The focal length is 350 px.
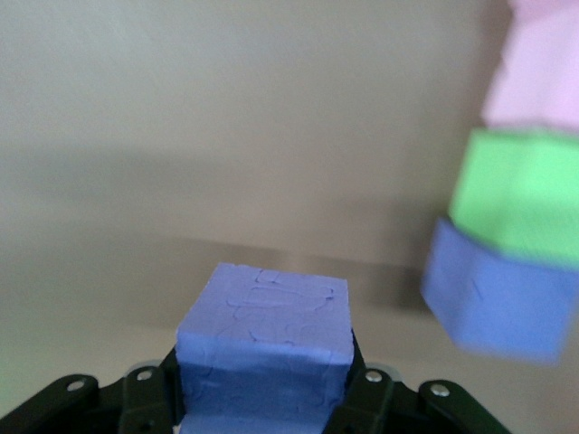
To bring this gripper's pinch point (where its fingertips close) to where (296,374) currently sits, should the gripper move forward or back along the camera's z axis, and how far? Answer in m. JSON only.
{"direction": "back", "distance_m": 0.040}

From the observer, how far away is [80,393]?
0.101m

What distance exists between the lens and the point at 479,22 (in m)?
0.205

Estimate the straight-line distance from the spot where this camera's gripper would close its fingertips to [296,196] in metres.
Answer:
0.108

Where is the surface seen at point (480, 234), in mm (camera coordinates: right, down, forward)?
(108, 8, 200)

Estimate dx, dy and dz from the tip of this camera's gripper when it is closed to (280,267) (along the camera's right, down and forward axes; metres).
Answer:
(0.001, -0.029, 0.088)

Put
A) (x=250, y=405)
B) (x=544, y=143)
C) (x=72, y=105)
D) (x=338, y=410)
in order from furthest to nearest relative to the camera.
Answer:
(x=72, y=105) → (x=544, y=143) → (x=250, y=405) → (x=338, y=410)

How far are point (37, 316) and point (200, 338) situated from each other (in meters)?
0.224

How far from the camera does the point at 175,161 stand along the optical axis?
23.2 cm

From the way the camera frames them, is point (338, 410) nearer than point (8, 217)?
Yes

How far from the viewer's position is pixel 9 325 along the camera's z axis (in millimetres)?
271

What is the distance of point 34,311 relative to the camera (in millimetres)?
268

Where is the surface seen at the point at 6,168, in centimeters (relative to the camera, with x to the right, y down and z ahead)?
(-19.4, -3.5, 23.6)

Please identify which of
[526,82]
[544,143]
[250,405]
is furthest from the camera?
[526,82]

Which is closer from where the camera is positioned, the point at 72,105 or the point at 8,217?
the point at 72,105

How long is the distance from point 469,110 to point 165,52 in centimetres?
19.3

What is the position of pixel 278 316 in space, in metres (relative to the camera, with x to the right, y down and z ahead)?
(-0.006, 0.038, 0.139)

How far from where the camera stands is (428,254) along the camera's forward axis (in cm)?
24.7

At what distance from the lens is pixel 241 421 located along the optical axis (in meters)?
0.130

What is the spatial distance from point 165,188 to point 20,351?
0.612 ft

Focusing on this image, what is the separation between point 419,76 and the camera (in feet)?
0.702

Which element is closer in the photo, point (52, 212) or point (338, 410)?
point (338, 410)

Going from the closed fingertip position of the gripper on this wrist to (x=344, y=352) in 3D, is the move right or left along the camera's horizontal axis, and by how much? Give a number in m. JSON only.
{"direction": "right", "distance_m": 0.029}

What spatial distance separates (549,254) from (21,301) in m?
0.356

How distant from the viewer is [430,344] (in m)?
0.266

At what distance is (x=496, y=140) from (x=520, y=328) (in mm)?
107

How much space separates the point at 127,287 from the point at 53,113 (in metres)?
0.128
